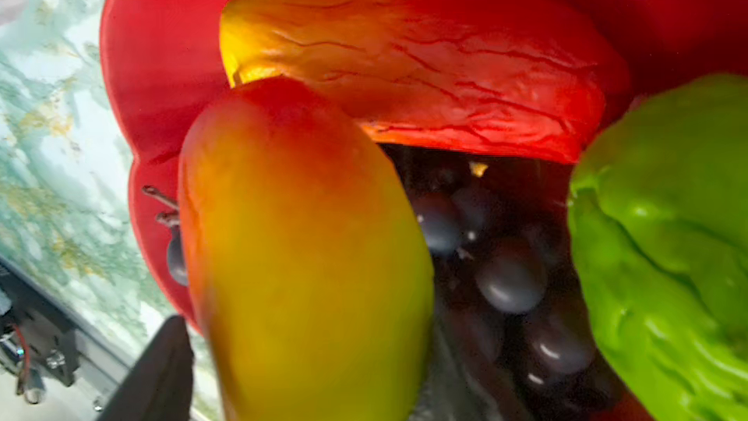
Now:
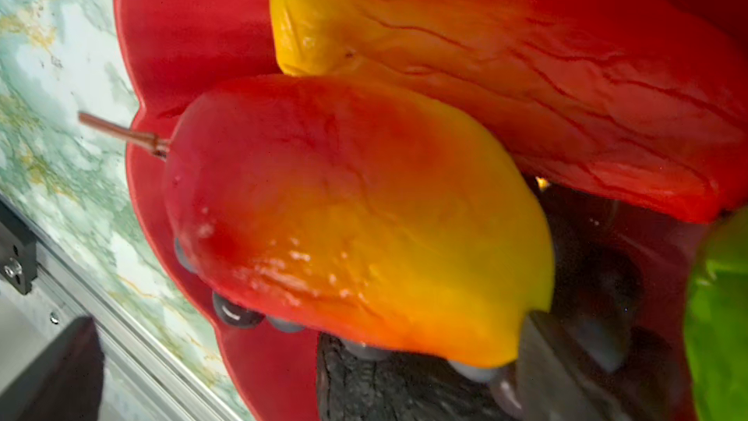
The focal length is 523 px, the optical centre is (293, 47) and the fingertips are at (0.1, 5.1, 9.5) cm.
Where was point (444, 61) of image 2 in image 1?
[348, 64]
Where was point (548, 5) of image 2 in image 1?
[423, 6]
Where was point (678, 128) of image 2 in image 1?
[523, 81]
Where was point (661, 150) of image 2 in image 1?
[517, 102]
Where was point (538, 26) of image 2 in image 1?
[411, 22]
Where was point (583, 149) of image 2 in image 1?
[460, 114]
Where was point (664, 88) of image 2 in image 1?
[505, 51]
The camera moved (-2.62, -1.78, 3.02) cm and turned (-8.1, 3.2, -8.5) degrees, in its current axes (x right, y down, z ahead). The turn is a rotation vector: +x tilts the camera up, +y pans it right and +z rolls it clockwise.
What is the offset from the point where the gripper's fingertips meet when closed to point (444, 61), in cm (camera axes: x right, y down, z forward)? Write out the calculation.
Same point in image 1: (348, 64)
Lens distortion: small
Without the rotation = (348, 64) rotated by (8.1, -3.2, 8.5) degrees = (321, -4)
Disparity in x = 321 - 444 = -123 px
Pixels from centre = 321 - 293 = 28 px
Depth = (focal length * move right - pixels from centre * move ahead) / disparity = (523 * (-2.62) - 28 * 3.02) / (-123) = (-1370.26 - 84.56) / (-123) = -1454.82 / (-123) = 11.8 cm
Right of the camera = (x - centre x) * depth / focal length = (444 - 293) * 11.8 / 523 = 3.4 cm
Down from the camera = (y - centre y) * depth / focal length = (61 - 47) * 11.8 / 523 = 0.3 cm
From the fingertips = (right, down, depth) - fingertips = (3.4, 0.3, 11.8) - (0.1, 5.1, 9.5) = (3.3, -4.8, 2.3) cm
Between the fingers? no
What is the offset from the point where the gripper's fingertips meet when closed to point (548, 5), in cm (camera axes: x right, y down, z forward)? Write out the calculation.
Same point in image 1: (423, 6)
Lens distortion: small
Without the rotation = (423, 6) rotated by (8.1, -3.2, 8.5) degrees = (405, -51)
Disparity in x = 405 - 548 = -143 px
Pixels from centre = 405 - 293 = 112 px
Depth = (focal length * move right - pixels from centre * move ahead) / disparity = (523 * (-2.62) - 112 * 3.02) / (-143) = (-1370.26 - 338.24) / (-143) = -1708.5 / (-143) = 11.9 cm
Right of the camera = (x - centre x) * depth / focal length = (548 - 293) * 11.9 / 523 = 5.8 cm
Down from the camera = (y - centre y) * depth / focal length = (5 - 47) * 11.9 / 523 = -1.0 cm
From the fingertips = (right, down, depth) - fingertips = (5.8, -1.0, 11.9) - (0.1, 5.1, 9.5) = (5.7, -6.1, 2.4) cm
Between the fingers? no
